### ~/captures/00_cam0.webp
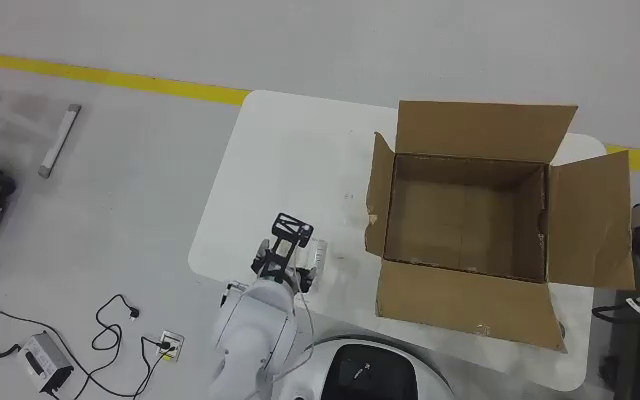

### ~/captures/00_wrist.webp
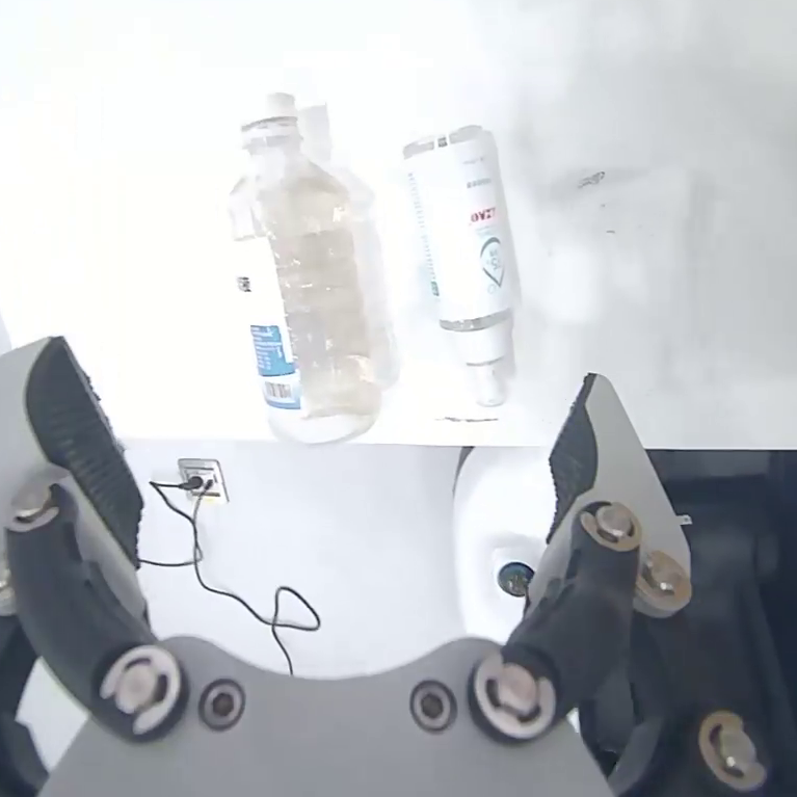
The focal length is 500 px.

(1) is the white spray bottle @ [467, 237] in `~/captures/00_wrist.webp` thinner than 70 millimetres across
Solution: yes
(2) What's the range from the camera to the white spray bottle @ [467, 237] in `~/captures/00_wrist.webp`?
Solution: about 235 millimetres
